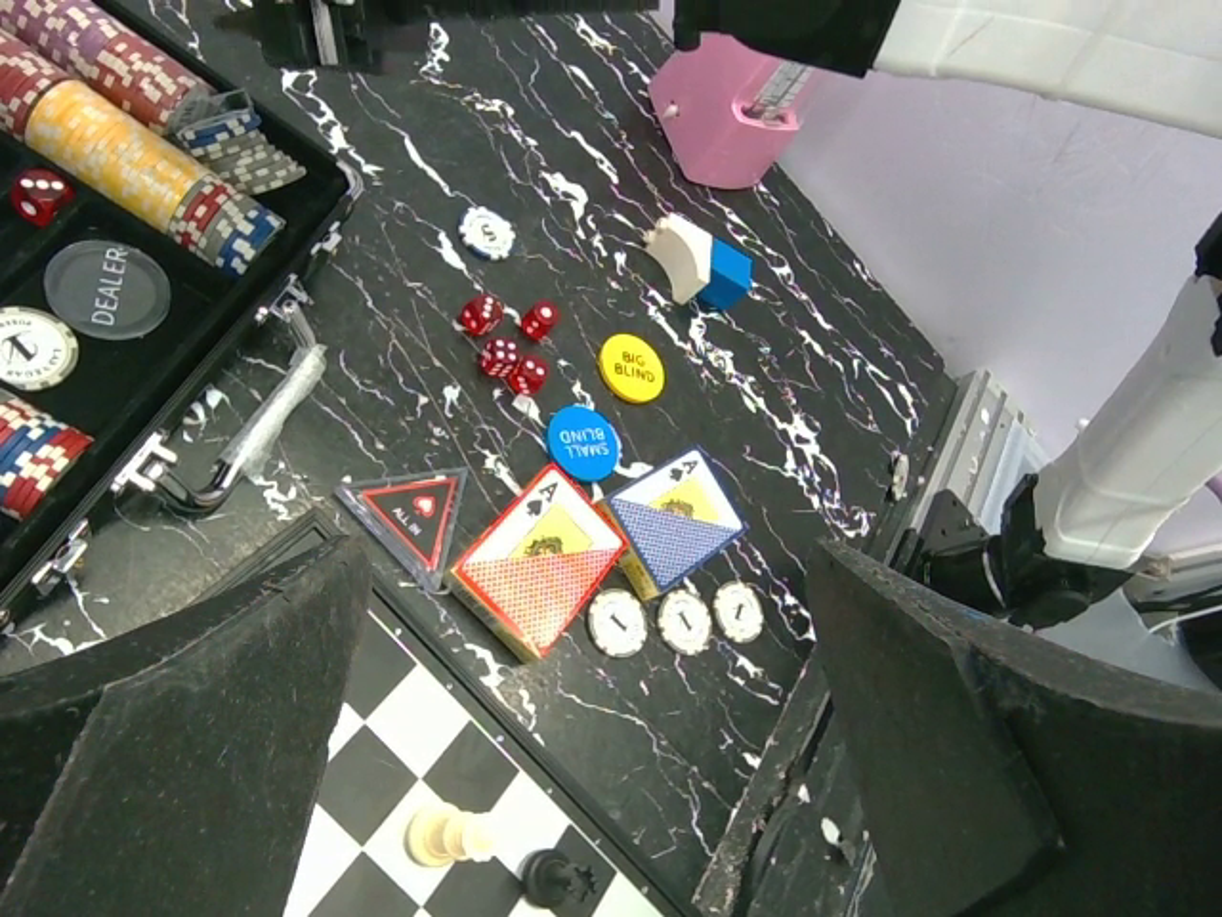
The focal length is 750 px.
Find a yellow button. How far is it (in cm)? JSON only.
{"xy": [631, 363], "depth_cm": 51.1}
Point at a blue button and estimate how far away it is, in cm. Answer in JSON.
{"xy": [583, 444], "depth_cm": 46.4}
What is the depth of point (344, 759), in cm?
31.6
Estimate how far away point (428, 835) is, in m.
0.311
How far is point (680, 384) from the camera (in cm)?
53.7
